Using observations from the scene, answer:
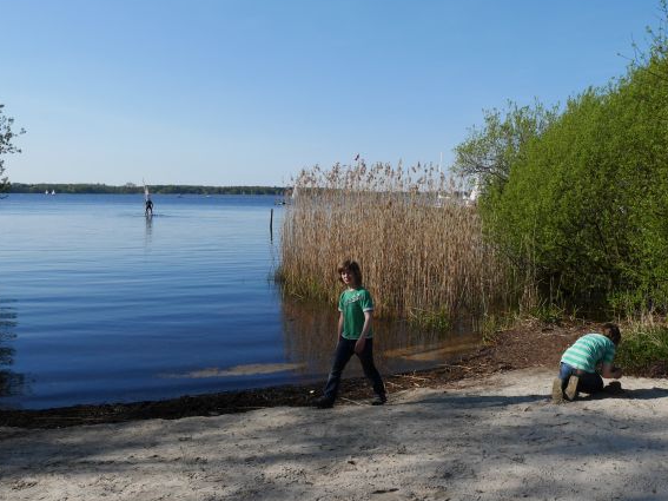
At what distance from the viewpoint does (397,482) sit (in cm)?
459

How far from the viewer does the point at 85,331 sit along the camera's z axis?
43.8 feet

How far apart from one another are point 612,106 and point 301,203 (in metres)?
8.04

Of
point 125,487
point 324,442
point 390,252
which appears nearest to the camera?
point 125,487

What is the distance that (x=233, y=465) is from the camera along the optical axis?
5171mm

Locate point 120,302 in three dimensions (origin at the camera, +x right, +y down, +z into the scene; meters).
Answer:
(-5.46, 1.34, 17.18)

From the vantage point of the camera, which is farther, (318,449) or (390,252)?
(390,252)

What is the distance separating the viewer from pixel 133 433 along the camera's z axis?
650 centimetres

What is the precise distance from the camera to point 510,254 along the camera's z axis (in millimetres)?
15404

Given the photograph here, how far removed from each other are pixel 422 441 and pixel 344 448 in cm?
68

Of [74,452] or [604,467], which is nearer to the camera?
[604,467]

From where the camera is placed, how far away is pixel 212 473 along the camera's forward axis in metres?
4.95

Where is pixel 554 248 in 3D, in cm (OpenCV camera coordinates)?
(502, -5, 1477)

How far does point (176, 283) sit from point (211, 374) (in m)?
11.2

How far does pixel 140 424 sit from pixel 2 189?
722 inches

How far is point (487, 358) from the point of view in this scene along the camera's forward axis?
1040cm

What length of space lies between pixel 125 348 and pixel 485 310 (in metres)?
7.49

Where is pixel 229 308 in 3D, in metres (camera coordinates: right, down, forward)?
(-2.61, 1.45, 16.60)

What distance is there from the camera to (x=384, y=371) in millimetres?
10141

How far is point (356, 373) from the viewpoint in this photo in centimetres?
1012

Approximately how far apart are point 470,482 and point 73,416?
517cm

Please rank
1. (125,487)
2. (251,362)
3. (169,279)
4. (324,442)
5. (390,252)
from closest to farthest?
(125,487), (324,442), (251,362), (390,252), (169,279)

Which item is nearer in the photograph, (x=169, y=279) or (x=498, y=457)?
(x=498, y=457)
